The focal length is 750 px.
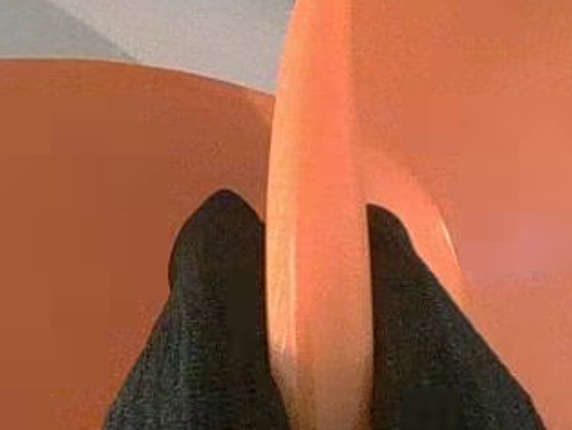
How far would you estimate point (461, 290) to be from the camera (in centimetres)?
19.3

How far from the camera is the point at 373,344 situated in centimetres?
6.9

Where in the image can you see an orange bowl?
[501,200]

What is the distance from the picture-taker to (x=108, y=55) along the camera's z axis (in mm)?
247

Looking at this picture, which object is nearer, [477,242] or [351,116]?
[351,116]

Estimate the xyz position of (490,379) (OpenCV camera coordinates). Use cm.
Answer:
(1.8, 1.5, 6.7)

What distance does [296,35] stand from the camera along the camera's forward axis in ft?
0.246

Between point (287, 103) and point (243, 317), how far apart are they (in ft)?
0.069

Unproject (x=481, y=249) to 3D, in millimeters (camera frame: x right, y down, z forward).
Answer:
(51, 9, 197)

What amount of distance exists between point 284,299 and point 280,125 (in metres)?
0.017

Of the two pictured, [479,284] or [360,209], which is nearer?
[360,209]

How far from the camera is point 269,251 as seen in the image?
0.068m

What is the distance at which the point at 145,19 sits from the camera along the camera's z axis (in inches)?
10.92

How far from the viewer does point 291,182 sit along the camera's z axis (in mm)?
68

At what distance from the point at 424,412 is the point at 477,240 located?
0.138 metres

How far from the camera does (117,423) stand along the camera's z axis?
0.205ft
